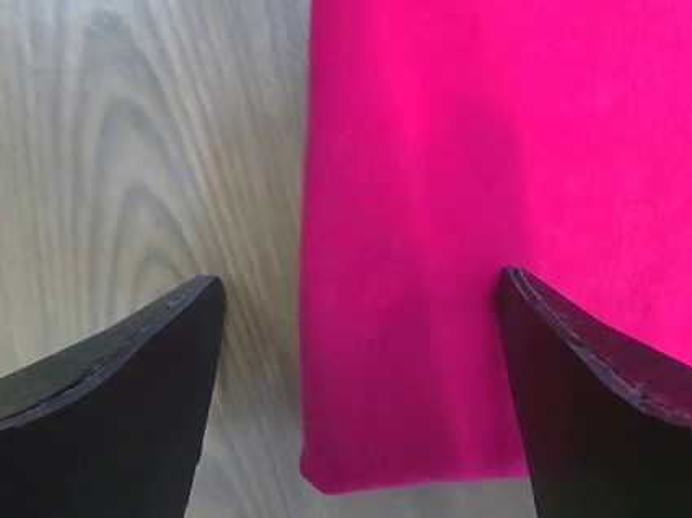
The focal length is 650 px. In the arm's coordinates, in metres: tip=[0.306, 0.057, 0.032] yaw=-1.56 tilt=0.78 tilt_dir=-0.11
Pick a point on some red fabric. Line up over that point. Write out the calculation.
Red fabric: pixel (608, 28)
Spot straight below the gripper: (358, 283)
Offset right in the image ≈ 0.058 m
Offset up in the image ≈ 0.057 m
Image right, in the arm's axes = (cos(yaw), sin(yaw)) = (cos(-1.56), sin(-1.56)) = (0.011, -1.000)
Image up, in the arm's axes = (-sin(yaw), cos(yaw)) = (1.000, 0.011)
Move = offset right · image right + offset up · image up = 0.058 · (0.011, -1.000) + 0.057 · (1.000, 0.011) = (0.058, -0.057) m
New position = tip + move = (0.306, 0.057) + (0.058, -0.057) = (0.364, 0.000) m
Length of the move = √(0.058² + (-0.057)²) = 0.081 m
Lined up to begin with (within 0.02 m)? 0.081 ≥ 0.02, so no
